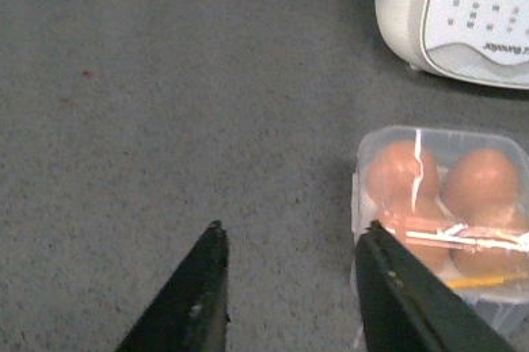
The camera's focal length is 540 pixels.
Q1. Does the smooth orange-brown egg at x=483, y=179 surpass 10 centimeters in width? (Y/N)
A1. N

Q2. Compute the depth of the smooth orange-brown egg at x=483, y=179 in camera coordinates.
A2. 30.1 centimeters

